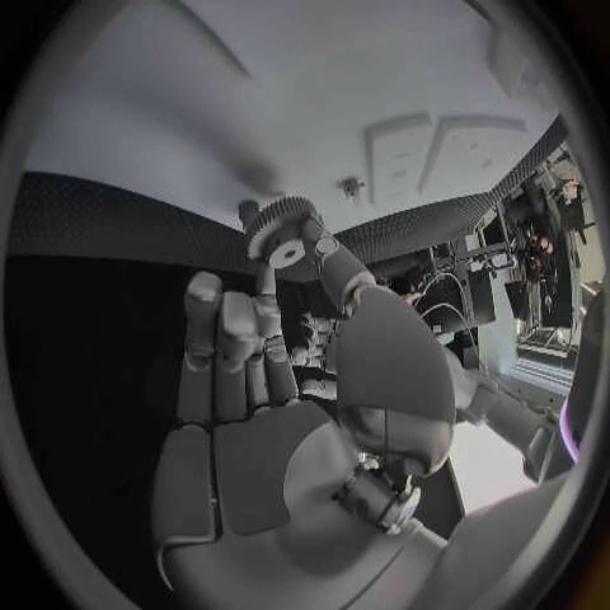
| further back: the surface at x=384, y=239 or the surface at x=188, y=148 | The surface at x=384, y=239 |
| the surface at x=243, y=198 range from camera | 5.8 inches |
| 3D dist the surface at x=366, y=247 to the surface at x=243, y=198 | 13.7 inches |
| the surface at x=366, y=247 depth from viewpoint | 16.1 inches |
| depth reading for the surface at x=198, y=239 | 7.6 inches |
